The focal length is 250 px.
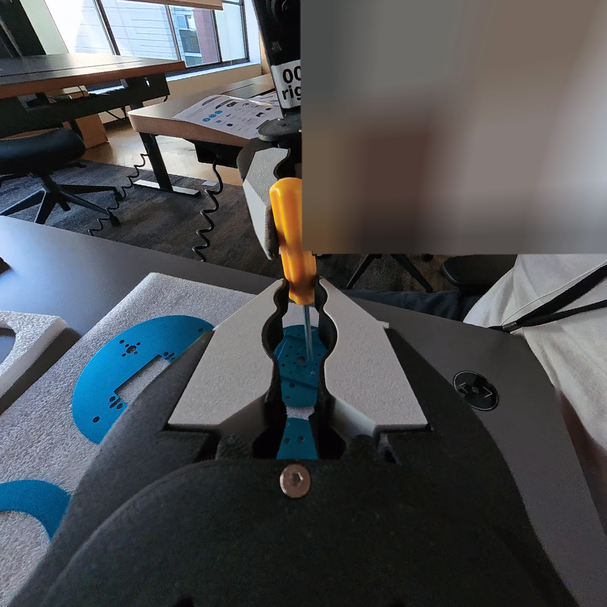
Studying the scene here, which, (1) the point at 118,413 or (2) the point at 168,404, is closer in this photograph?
(2) the point at 168,404

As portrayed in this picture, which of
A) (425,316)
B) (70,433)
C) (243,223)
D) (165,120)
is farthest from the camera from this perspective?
(243,223)

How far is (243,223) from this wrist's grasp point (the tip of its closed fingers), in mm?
1699

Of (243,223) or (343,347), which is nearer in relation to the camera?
(343,347)

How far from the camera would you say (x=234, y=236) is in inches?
63.70

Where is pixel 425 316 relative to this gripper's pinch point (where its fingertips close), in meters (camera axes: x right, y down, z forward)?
(0.129, 0.028, 0.116)

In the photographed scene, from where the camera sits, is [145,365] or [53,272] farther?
[53,272]

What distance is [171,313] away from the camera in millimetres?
263

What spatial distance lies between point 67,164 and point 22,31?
85.92 inches

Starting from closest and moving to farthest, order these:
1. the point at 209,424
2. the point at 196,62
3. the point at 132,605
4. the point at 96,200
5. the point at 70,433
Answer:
the point at 132,605
the point at 209,424
the point at 70,433
the point at 96,200
the point at 196,62

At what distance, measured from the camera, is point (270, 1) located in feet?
0.49

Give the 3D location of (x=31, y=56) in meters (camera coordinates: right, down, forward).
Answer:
(-1.440, -1.306, 1.346)

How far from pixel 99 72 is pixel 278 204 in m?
1.56

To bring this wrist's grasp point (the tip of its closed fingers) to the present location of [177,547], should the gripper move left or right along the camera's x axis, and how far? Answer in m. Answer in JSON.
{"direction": "left", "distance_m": 0.020}

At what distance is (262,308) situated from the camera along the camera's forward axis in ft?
0.35

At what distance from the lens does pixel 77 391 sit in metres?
0.20

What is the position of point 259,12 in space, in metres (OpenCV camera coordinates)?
(-0.027, -0.178, 0.156)

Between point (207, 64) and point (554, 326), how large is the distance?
6469 mm

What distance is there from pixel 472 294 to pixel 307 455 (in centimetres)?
45.2

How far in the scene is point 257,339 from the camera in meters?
0.09

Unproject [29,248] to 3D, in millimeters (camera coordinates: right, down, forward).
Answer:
(-368, -74, 342)

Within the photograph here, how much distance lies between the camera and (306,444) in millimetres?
181

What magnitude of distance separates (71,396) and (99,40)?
4774 mm

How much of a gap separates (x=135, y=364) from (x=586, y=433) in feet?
1.25

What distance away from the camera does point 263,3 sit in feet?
0.50

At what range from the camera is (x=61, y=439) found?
0.596ft

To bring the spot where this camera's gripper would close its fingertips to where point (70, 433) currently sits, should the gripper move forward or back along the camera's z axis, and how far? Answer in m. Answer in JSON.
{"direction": "forward", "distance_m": 0.032}
